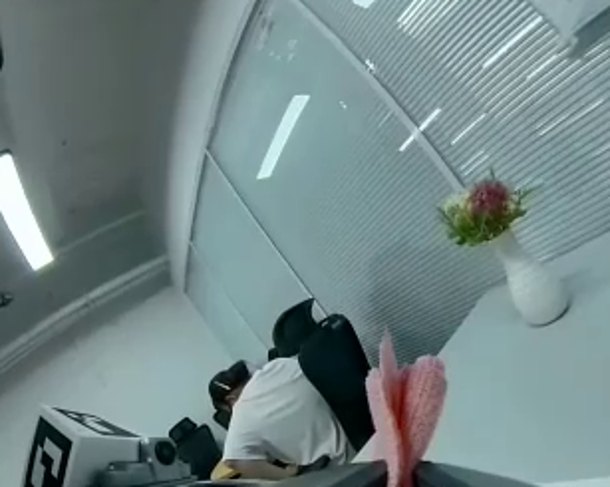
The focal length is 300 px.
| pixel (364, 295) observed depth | 4.9 feet |
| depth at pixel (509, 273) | 1.6 feet |
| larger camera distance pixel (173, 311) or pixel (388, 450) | Pixel (173, 311) |
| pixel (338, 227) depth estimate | 4.9 feet |
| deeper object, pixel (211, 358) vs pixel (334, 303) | Pixel (211, 358) |
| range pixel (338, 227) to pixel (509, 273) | 3.4 feet |
